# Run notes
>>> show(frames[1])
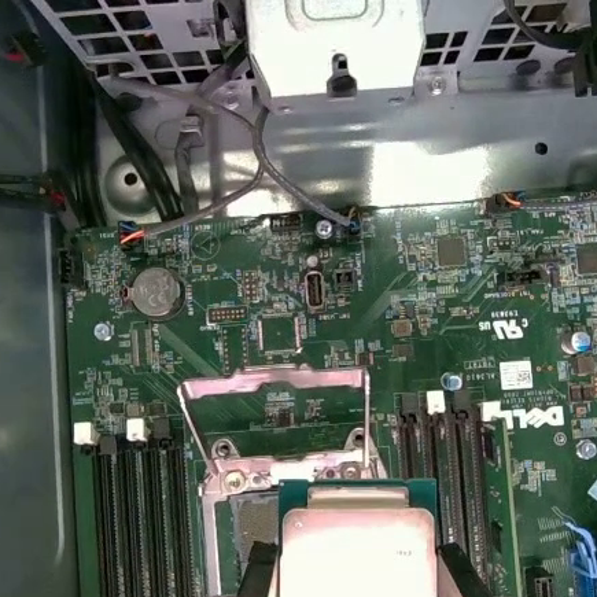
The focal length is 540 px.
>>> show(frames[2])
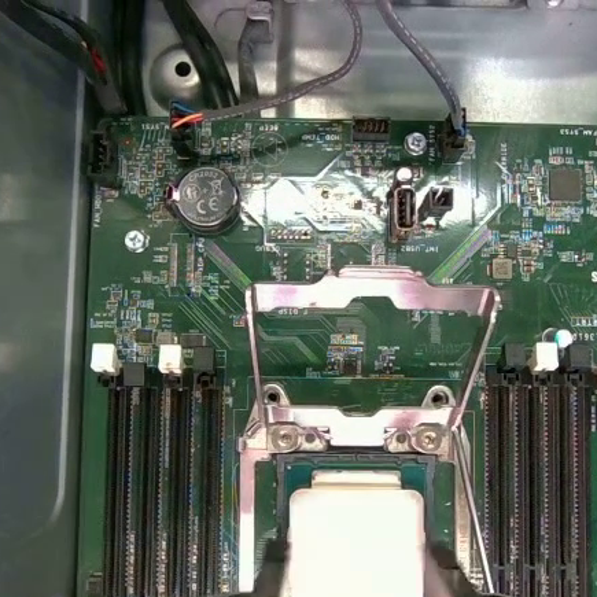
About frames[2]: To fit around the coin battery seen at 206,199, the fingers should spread 23 mm.
